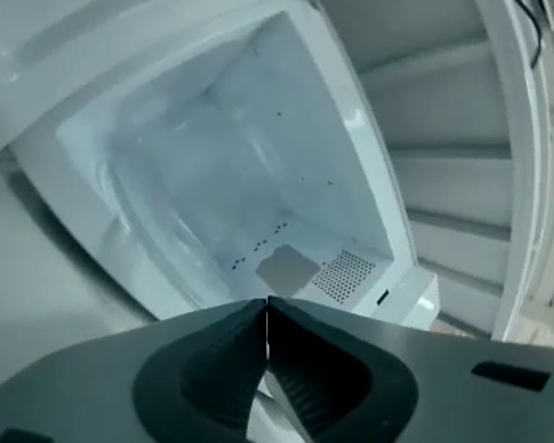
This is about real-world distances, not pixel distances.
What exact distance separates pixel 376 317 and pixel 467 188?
0.802 feet

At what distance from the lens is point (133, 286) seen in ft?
0.452

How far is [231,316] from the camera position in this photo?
94mm

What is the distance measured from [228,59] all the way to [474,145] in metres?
0.340

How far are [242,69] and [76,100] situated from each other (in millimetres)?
187

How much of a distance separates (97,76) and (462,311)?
0.770m

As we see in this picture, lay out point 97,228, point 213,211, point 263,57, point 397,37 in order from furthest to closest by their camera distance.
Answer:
point 213,211 > point 397,37 > point 263,57 > point 97,228

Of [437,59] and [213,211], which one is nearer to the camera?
[437,59]

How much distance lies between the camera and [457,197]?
0.338m

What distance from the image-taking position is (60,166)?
0.303ft

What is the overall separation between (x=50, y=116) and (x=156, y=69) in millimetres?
64

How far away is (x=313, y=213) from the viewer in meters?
0.361

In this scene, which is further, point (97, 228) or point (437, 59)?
point (437, 59)

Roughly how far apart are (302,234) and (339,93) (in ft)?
0.839

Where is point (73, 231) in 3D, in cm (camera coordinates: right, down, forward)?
(-11.4, 1.0, 10.6)

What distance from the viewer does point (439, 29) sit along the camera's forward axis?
180mm

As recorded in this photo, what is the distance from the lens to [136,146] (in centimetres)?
30.2

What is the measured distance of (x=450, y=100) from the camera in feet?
0.791

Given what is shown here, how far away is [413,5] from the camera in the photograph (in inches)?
6.96

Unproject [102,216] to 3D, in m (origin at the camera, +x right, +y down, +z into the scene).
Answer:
(-0.100, 0.000, 0.114)

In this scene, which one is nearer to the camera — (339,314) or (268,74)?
(339,314)

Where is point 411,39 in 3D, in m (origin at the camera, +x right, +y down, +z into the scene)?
(0.174, -0.218, 0.213)

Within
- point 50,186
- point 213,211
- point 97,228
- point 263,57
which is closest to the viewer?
point 50,186
